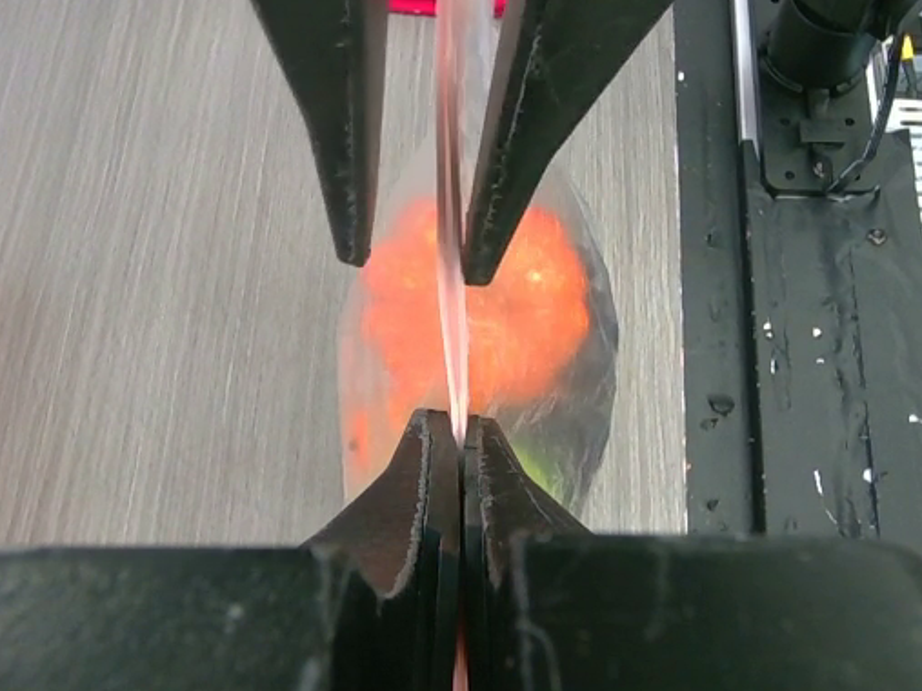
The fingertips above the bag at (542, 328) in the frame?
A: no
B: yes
A
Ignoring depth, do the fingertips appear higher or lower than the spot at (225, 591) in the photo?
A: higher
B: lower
A
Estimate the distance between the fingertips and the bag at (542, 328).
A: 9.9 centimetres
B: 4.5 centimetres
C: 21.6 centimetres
A
